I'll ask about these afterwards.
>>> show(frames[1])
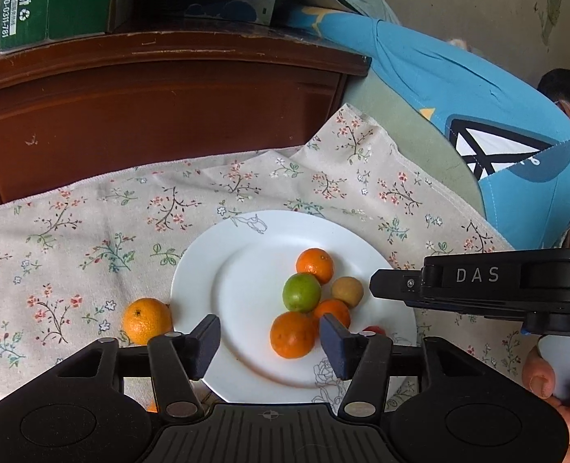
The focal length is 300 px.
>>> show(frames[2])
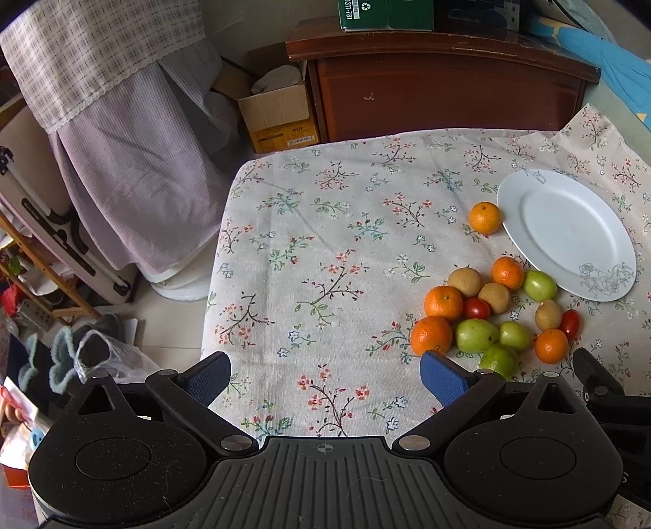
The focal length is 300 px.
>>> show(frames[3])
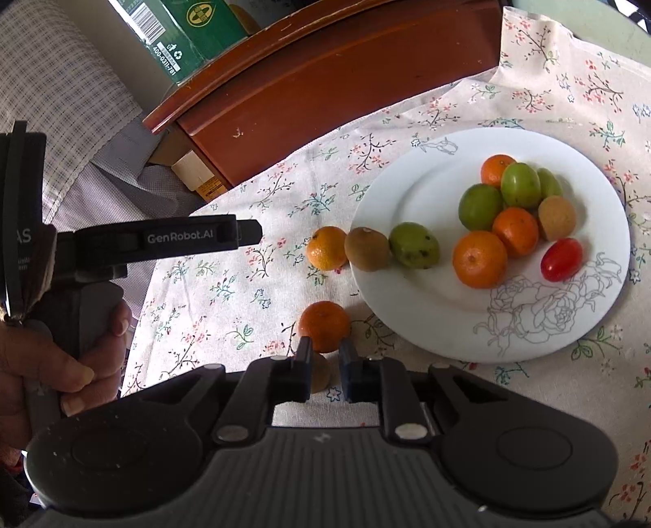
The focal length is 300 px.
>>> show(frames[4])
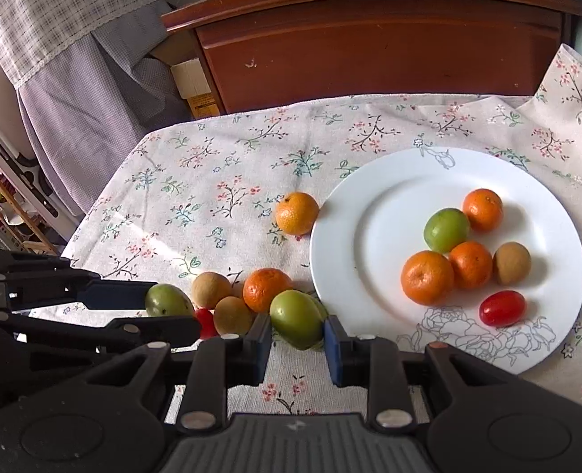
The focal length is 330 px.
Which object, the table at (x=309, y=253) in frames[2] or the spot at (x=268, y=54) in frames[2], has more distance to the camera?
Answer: the spot at (x=268, y=54) in frames[2]
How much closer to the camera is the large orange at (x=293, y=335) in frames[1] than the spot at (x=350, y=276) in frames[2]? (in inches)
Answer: 3.4 inches
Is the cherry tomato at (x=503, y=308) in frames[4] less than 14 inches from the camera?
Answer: yes
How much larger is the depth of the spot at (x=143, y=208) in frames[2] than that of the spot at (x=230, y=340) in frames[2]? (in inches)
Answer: 9.2 inches
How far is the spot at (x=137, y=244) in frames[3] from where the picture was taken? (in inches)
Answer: 4.6 inches
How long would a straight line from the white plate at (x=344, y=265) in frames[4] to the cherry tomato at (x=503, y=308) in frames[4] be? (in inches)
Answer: 4.2 inches
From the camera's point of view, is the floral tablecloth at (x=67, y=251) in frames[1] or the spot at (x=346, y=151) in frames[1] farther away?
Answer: the spot at (x=346, y=151) in frames[1]
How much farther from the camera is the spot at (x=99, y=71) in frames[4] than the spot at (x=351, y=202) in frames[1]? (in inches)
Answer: 3.5 inches
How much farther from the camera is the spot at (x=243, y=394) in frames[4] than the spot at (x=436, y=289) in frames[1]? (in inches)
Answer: 2.6 inches
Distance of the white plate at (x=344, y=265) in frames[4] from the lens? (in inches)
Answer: 8.7 inches
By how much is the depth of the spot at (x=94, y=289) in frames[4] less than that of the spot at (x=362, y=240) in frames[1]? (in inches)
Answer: 5.4 inches
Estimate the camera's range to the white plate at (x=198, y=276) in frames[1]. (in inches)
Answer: 9.0 inches
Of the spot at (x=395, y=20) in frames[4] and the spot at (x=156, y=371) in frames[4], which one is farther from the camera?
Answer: the spot at (x=395, y=20) in frames[4]
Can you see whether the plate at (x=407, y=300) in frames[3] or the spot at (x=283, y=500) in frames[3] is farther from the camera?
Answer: the plate at (x=407, y=300) in frames[3]
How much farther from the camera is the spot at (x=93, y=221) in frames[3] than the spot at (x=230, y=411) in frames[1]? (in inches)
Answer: 16.5 inches
